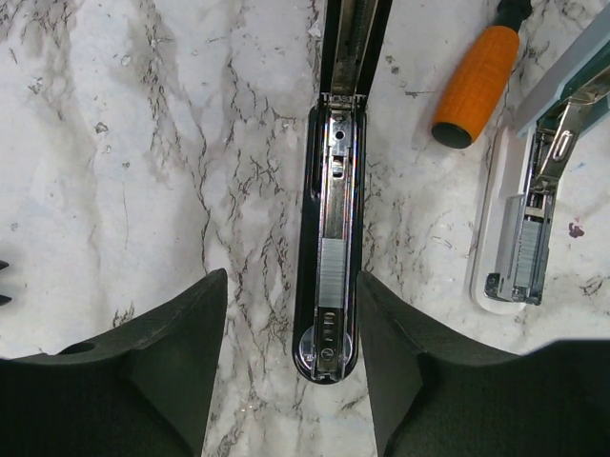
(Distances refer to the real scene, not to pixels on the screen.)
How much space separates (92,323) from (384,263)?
0.170m

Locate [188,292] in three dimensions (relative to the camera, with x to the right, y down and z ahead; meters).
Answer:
(-0.038, 0.019, 0.119)

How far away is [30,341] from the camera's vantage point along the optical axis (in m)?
0.211

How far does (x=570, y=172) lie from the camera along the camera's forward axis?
21.1 centimetres

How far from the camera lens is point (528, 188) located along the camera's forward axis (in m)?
0.183

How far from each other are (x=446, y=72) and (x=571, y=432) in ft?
0.707

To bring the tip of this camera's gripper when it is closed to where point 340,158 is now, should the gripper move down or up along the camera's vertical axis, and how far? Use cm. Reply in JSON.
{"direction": "up", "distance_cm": 5.6}

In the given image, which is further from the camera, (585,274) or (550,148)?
(585,274)

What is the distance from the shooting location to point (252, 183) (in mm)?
211

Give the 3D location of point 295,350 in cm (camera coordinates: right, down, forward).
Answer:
(-0.7, 6.3, 19.9)

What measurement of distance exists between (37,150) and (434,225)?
0.230m

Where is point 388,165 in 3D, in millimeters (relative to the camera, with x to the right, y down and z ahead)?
(45, -38, 211)

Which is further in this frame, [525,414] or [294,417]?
[294,417]

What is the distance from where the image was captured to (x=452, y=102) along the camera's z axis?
188 mm

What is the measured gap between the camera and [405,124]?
0.693 ft

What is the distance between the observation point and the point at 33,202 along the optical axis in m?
0.211

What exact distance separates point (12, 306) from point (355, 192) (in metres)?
0.204

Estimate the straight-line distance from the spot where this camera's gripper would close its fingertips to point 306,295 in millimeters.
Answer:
46

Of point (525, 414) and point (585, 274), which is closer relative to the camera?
point (525, 414)

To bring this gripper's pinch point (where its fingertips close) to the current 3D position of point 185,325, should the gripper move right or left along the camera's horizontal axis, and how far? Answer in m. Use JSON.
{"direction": "left", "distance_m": 0.026}

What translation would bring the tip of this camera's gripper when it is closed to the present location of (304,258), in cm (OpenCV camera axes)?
(0.5, -0.6, 4.7)

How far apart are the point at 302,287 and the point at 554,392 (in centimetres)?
16.2

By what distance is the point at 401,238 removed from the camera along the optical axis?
0.211 m

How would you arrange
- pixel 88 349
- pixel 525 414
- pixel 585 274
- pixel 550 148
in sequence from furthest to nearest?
pixel 585 274, pixel 550 148, pixel 88 349, pixel 525 414

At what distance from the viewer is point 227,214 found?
21.1 centimetres

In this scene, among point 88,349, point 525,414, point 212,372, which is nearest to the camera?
point 525,414

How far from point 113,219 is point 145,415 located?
16.4cm
